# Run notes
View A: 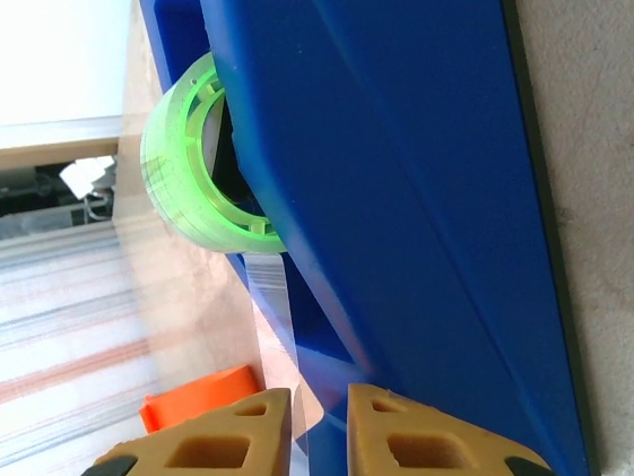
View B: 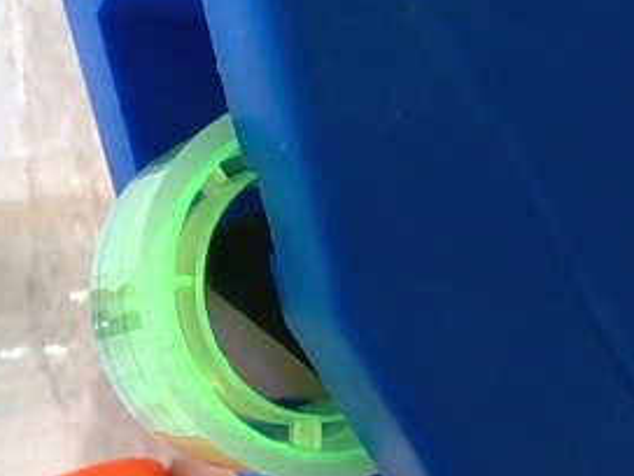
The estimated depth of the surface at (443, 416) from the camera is 3.3 in.
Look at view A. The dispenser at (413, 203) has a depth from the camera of 3.2 in.
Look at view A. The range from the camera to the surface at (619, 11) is 3.3 in.
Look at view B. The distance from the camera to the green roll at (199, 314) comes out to 3.5 in.
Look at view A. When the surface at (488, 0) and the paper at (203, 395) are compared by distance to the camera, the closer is the surface at (488, 0).
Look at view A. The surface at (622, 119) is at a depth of 3.4 in.
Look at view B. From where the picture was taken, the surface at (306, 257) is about 3.3 in away.
